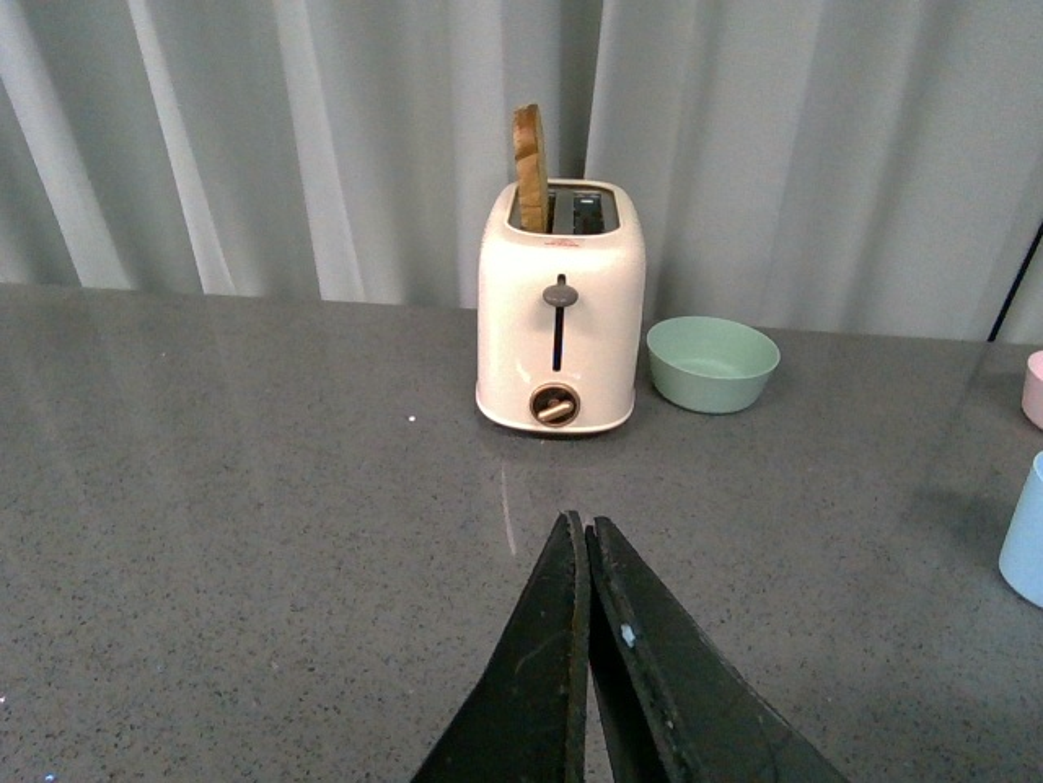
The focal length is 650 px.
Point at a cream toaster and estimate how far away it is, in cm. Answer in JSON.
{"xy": [559, 292], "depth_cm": 44.5}
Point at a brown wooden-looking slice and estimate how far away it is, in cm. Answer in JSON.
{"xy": [530, 162], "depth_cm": 50.5}
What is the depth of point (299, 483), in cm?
49.6
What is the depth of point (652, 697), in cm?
6.5
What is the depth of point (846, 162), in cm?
65.6
